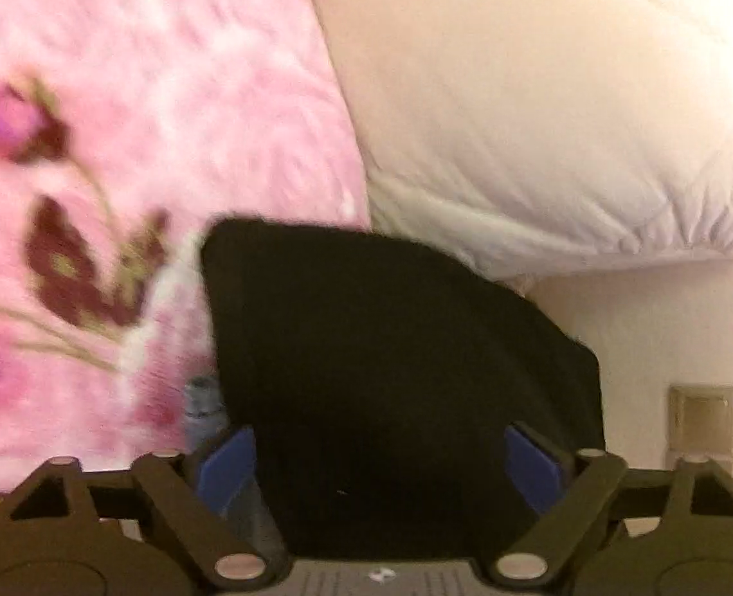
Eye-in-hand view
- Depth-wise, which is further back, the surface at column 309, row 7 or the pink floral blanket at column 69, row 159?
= surface at column 309, row 7
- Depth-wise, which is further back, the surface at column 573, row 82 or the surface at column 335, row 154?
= surface at column 335, row 154
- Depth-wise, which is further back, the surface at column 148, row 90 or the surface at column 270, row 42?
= surface at column 270, row 42
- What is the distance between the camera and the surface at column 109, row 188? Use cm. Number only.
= 17.5
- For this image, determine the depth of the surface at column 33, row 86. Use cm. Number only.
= 15.1
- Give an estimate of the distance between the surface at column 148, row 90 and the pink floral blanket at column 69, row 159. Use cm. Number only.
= 4.8
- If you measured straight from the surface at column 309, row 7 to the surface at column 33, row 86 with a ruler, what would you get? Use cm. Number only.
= 16.3
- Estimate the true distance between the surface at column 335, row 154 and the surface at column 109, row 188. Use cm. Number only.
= 12.8
